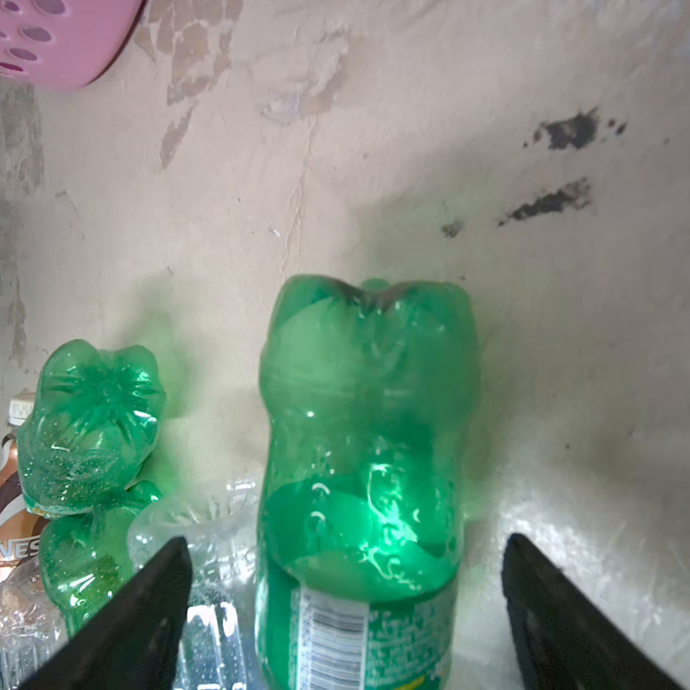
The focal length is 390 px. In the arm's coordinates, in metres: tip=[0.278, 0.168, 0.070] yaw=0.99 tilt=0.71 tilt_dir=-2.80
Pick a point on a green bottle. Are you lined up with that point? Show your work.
Green bottle: at (89, 429)
Going straight down, the gripper lands at: (341, 562)
Error right in the picture ≈ -0.131 m
Error up in the picture ≈ 0.011 m
Picture right, in the arm's axes = (cos(yaw), sin(yaw)) = (cos(0.99), sin(0.99)) = (0.549, 0.836)
Picture up, in the arm's axes = (-sin(yaw), cos(yaw)) = (-0.836, 0.549)
Move = error right × picture right + error up × picture up = -0.131 × (0.549, 0.836) + 0.011 × (-0.836, 0.549) = (-0.081, -0.103) m
Target = tip + move = (0.278, 0.168) + (-0.081, -0.103) = (0.197, 0.065) m
Length of the move = √((-0.081)² + (-0.103)²) = 0.131 m
Lined up (within 0.02 m)? 0.131 ≥ 0.02, so no
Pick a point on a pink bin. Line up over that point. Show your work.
Pink bin: at (50, 44)
Going straight down, the gripper lands at: (341, 562)
Error right in the picture ≈ -0.187 m
Error up in the picture ≈ 0.185 m
Picture right, in the arm's axes = (cos(yaw), sin(yaw)) = (cos(0.99), sin(0.99)) = (0.549, 0.836)
Picture up, in the arm's axes = (-sin(yaw), cos(yaw)) = (-0.836, 0.549)
Move = error right × picture right + error up × picture up = -0.187 × (0.549, 0.836) + 0.185 × (-0.836, 0.549) = (-0.257, -0.055) m
Target = tip + move = (0.278, 0.168) + (-0.257, -0.055) = (0.021, 0.113) m
Length of the move = √((-0.257)² + (-0.055)²) = 0.263 m
Lined up to begin with (within 0.02 m)? 0.263 ≥ 0.02, so no
